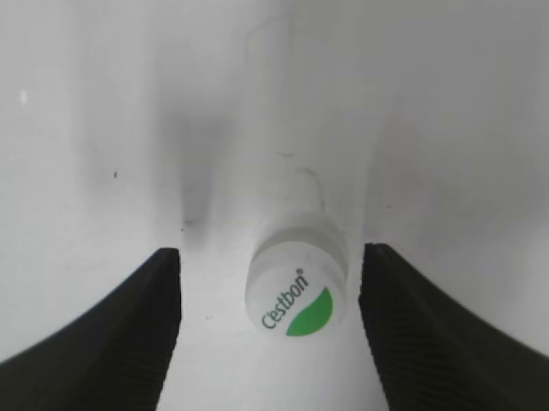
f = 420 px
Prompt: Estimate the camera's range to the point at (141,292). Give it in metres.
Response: It's 0.092 metres away.

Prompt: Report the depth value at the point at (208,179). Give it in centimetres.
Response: Estimated at 12.3 centimetres.

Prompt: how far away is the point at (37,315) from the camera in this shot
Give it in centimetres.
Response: Depth: 14.6 centimetres.

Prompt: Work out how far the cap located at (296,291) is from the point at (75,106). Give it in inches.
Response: The distance is about 3.2 inches.

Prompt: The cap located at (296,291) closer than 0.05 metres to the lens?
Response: No

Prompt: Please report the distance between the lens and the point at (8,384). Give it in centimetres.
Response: Its depth is about 6.2 centimetres.

